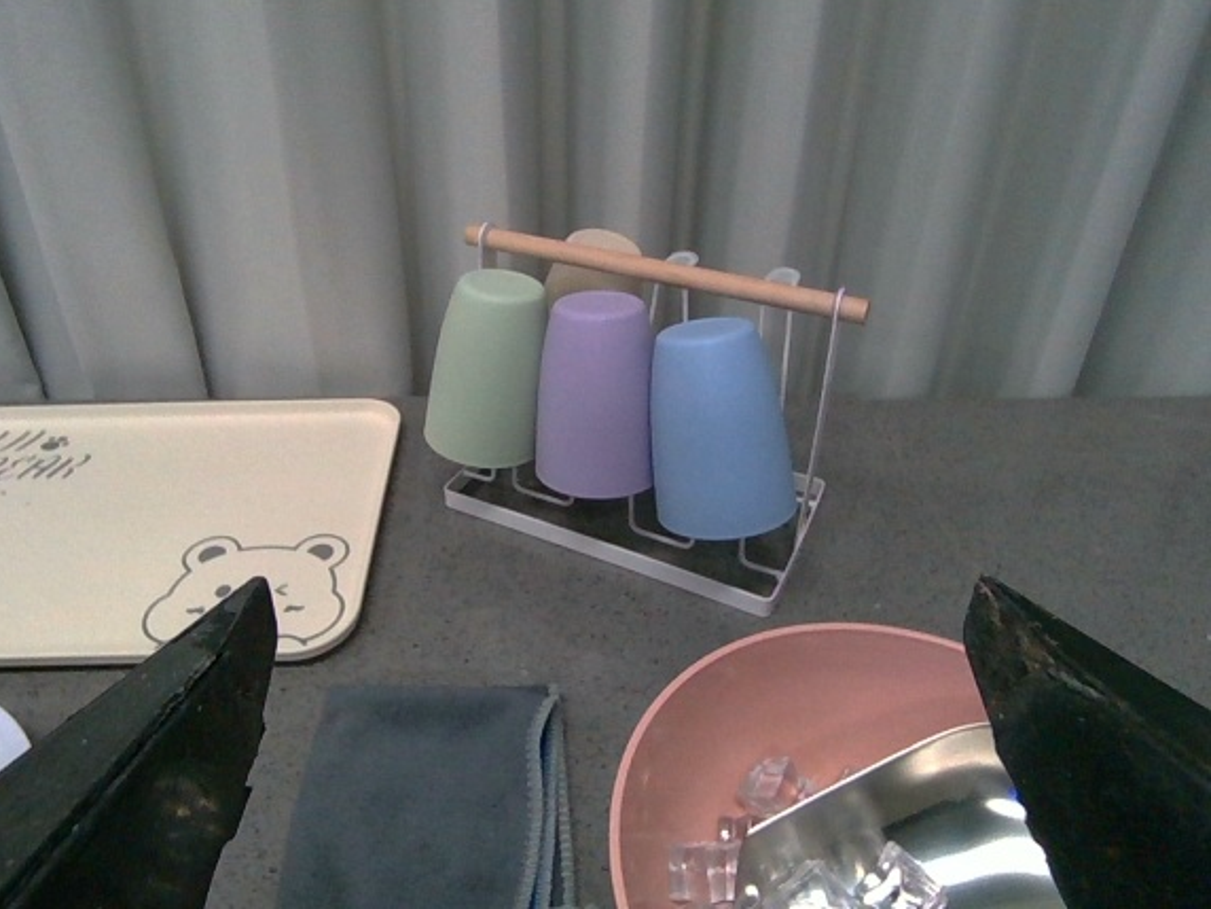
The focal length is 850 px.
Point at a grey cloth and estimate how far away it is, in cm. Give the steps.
Pixel: (432, 801)
Endpoints: (299, 797), (566, 797)
Span in the image = 566 - 299 = 267 px
Real span ≈ 12.0 cm
Distance from the camera = focal length · real span / span in the image = 850 · 12.0 / 267 = 38.2 cm
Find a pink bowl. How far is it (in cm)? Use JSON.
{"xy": [833, 696], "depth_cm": 34.7}
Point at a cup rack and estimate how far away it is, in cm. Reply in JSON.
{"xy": [742, 575], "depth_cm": 50.3}
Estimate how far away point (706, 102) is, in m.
0.642
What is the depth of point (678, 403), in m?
0.443
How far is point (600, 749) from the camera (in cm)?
41.0
